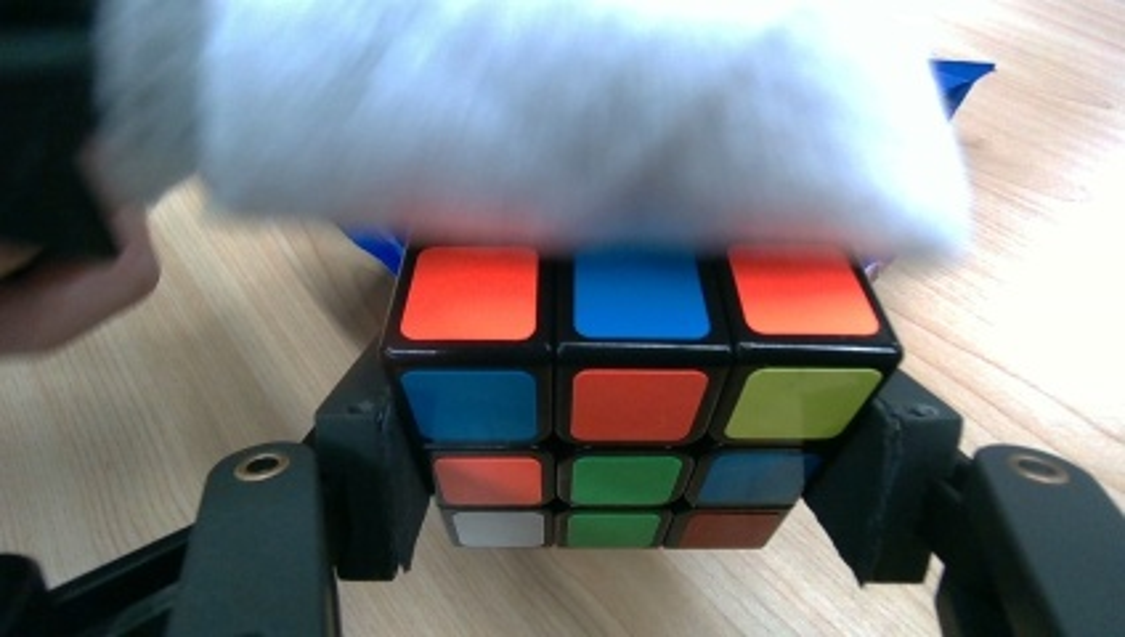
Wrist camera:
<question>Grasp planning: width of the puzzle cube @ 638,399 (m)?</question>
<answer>0.057 m or so.</answer>
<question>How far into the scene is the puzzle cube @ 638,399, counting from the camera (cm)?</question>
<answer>7.0 cm.</answer>
